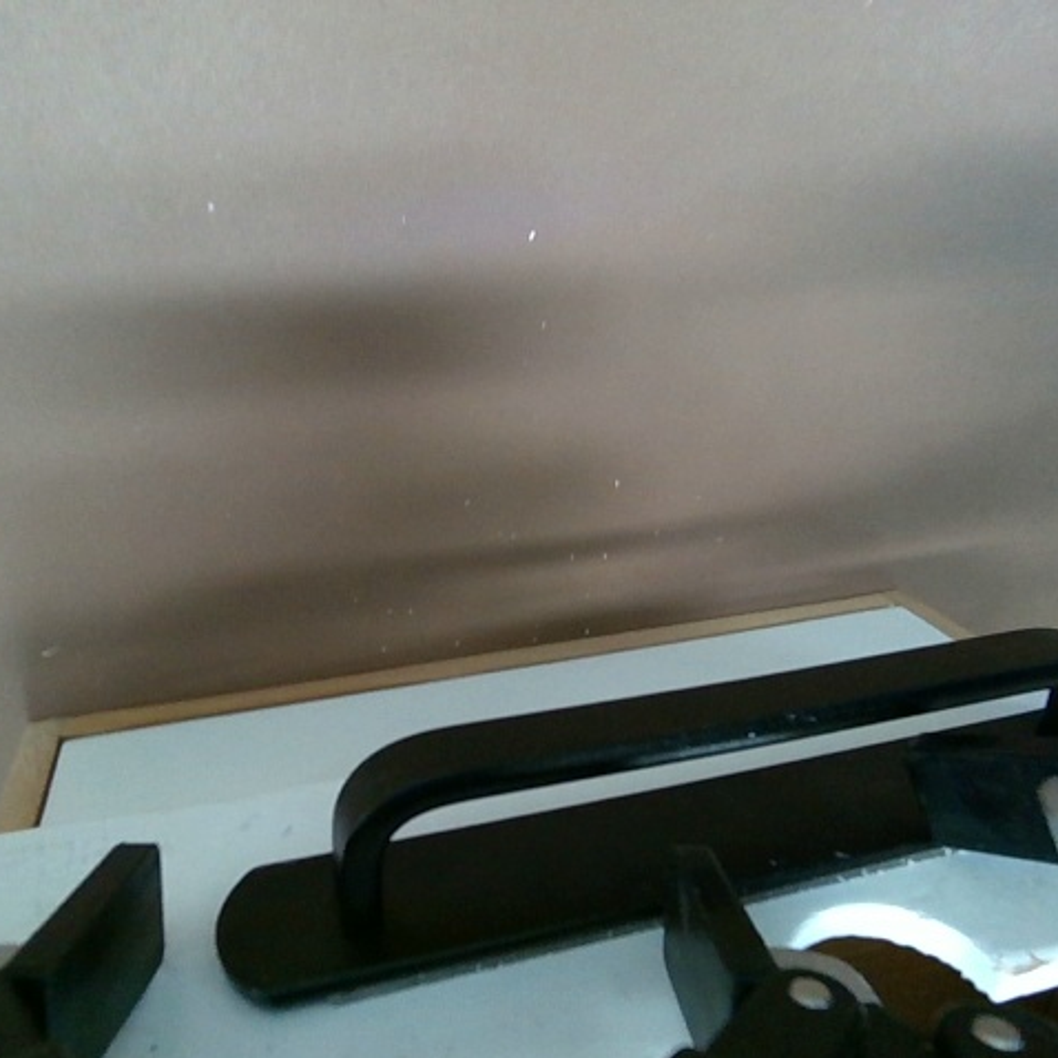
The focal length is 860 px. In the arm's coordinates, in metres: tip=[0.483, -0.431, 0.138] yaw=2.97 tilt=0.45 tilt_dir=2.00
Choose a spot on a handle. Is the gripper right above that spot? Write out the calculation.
Handle: at (709, 742)
Where the gripper would land: (417, 865)
Gap right in the picture ≈ 0.048 m
Gap up in the picture ≈ 0.032 m
Picture right, in the arm's axes = (cos(yaw), sin(yaw)) = (cos(2.97), sin(2.97)) = (-0.985, 0.171)
Picture up, in the arm's axes = (-sin(yaw), cos(yaw)) = (-0.171, -0.985)
Move = gap right · picture right + gap up · picture up = 0.048 · (-0.985, 0.171) + 0.032 · (-0.171, -0.985) = (-0.053, -0.023) m
Target = tip + move = (0.483, -0.431) + (-0.053, -0.023) = (0.430, -0.454) m
Distance to move = √((-0.053)² + (-0.023)²) = 0.058 m
Lined up (within 0.02 m)? 0.058 ≥ 0.02, so no
